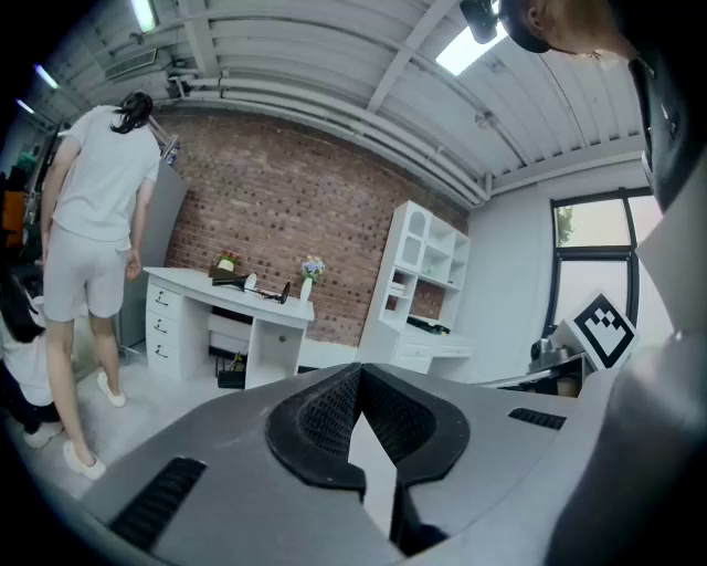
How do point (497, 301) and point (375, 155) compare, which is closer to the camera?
Point (497, 301) is closest.
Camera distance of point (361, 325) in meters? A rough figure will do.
I'd say 1.7 m.
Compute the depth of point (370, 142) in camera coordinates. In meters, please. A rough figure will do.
Roughly 1.4 m from the viewpoint.
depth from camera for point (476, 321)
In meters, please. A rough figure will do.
That's 1.5 m.
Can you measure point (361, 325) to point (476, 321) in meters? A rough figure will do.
approx 1.2 m
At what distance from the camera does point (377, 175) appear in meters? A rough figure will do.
1.7 m from the camera.
